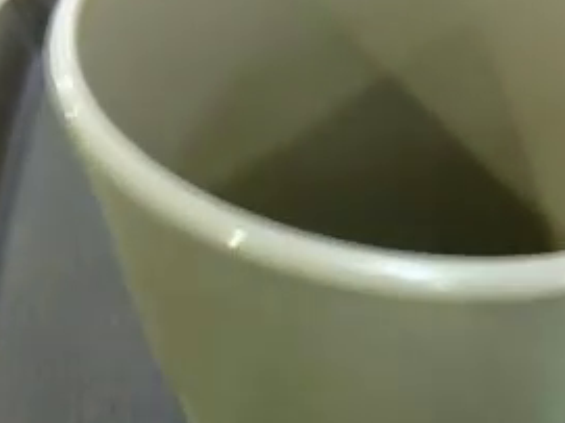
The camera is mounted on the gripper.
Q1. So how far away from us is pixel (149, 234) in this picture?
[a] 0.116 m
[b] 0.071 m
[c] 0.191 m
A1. [b] 0.071 m

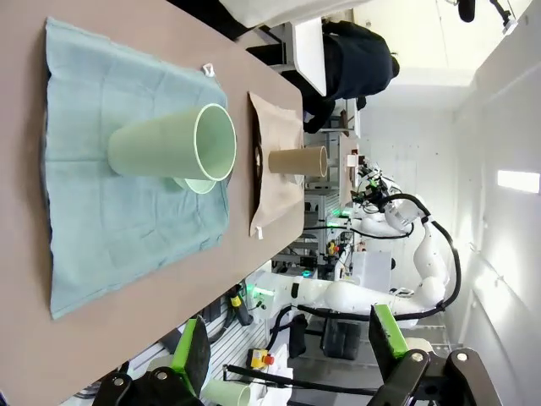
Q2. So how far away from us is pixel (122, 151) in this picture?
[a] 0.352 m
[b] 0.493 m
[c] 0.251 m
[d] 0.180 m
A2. [a] 0.352 m

